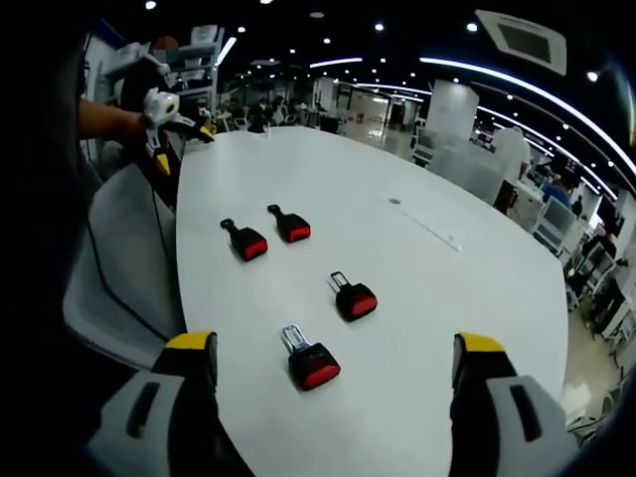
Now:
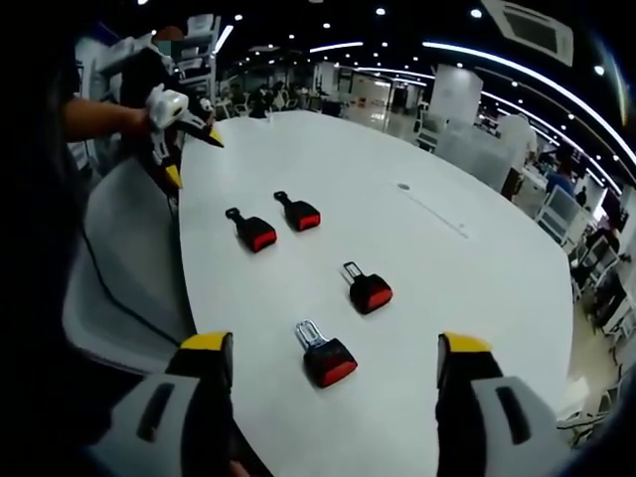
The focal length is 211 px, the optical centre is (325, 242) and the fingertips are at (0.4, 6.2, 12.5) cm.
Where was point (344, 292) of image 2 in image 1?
[330, 300]
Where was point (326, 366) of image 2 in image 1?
[309, 369]
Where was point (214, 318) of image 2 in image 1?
[205, 320]
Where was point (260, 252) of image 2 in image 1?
[252, 261]
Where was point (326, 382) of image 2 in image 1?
[309, 384]
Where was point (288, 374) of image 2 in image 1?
[273, 375]
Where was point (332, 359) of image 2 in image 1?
[315, 362]
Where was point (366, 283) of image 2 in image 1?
[352, 292]
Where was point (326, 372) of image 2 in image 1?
[309, 375]
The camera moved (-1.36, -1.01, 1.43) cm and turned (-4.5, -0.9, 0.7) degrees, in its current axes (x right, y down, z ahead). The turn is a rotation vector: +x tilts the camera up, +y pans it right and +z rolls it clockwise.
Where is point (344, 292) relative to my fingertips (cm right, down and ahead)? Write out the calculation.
In image 1: (330, 300)
Lens distortion: small
Without the rotation = (330, 300) rotated by (4.5, 0.9, -0.7) degrees = (334, 282)
Shift in x = 334 − 344 = -10 px
Pixels from centre = 334 − 325 = 9 px
Depth = (focal length × move right − pixels from centre × move ahead) ÷ shift = (211 × (-1.36) − 9 × 1.43) ÷ (-10) = (-286.96 − 12.87) ÷ (-10) = -299.83 ÷ (-10) = 30.0 cm
Right of the camera ≈ 2.7 cm
Down from the camera ≈ 7.3 cm
Offset = (right, down, depth) − fingertips = (2.7, 7.3, 30.0) − (0.4, 6.2, 12.5) = (2.3, 1.1, 17.5) cm
If I closed now, would that point be between the fingertips? no
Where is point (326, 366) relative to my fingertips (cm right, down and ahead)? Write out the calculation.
In image 1: (309, 369)
Lens distortion: large, but it has little effect on this depth
Without the rotation = (309, 369) rotated by (4.5, 0.9, -0.7) degrees = (314, 347)
Shift in y = 347 − 366 = -19 px
Pixels from centre = 347 − 242 = 105 px
Depth = (focal length × move down − pixels from centre × move ahead) ÷ shift = (211 × (-1.01) − 105 × 1.43) ÷ (-19) = (-213.11 − 150.15) ÷ (-19) = -363.26 ÷ (-19) = 19.1 cm
Right of the camera ≈ 0.1 cm
Down from the camera ≈ 12.8 cm
Offset = (right, down, depth) − fingertips = (0.1, 12.8, 19.1) − (0.4, 6.2, 12.5) = (-0.3, 6.6, 6.6) cm
If I closed now, would that point be between the fingertips? no
